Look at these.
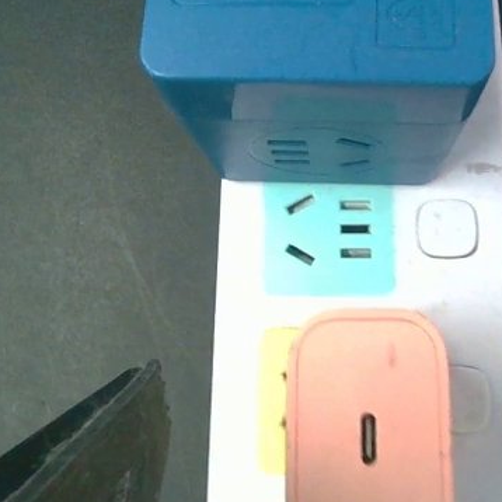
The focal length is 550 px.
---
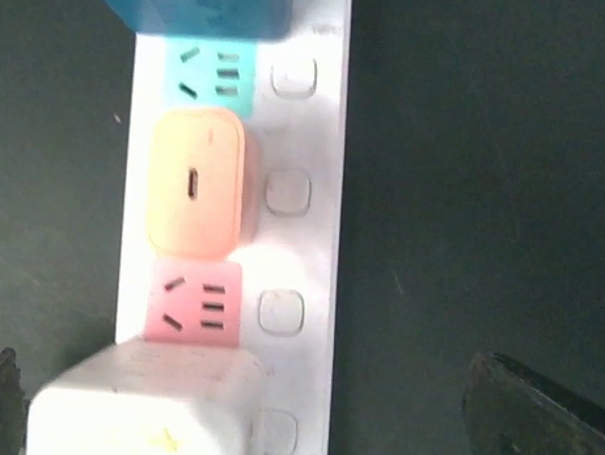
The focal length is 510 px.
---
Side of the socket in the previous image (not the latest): right.
